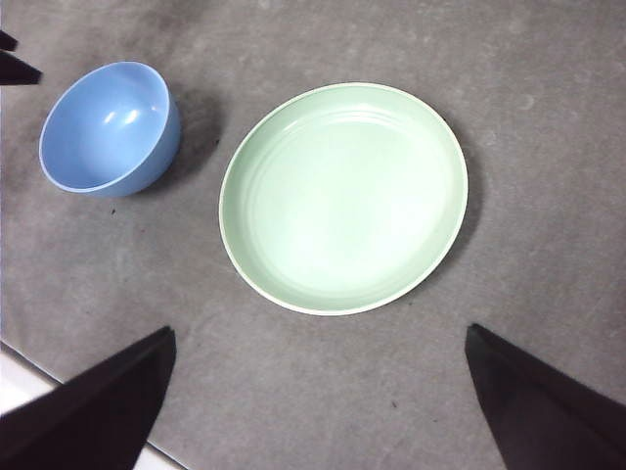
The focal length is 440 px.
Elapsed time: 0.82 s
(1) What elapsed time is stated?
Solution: The stated elapsed time is 0.82 s.
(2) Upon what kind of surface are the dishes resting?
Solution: The dishes are resting on a grey, slightly mottled surface.
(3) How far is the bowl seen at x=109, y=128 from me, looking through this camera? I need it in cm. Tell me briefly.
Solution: Somewhere near 45.3 cm.
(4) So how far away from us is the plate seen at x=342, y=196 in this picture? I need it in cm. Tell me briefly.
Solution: Looks like 36.9 cm.
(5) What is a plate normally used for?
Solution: Serving or holding food.
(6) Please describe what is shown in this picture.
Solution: The picture shows a pale green plate and a blue bowl on a grey surface, with dark gripper parts visible at the edges.
